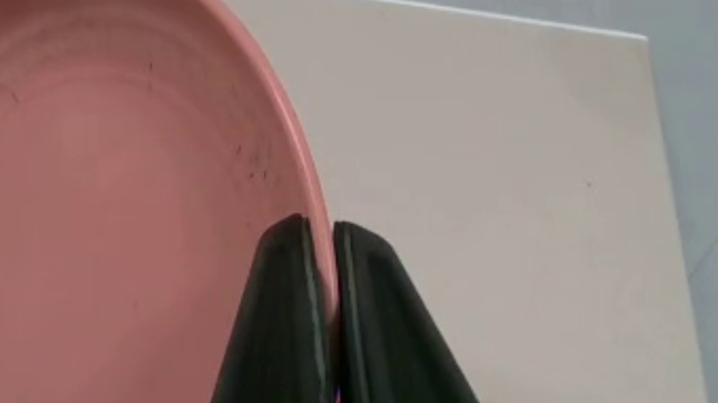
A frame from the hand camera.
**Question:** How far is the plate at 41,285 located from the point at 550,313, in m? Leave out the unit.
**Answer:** 0.365

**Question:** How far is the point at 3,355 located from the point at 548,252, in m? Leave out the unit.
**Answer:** 0.406

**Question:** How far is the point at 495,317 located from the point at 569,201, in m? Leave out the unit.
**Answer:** 0.130

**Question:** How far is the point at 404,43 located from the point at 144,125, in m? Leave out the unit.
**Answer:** 0.493

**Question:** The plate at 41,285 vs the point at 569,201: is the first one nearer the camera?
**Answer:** yep

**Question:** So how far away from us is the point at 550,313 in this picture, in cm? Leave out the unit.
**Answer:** 47.3

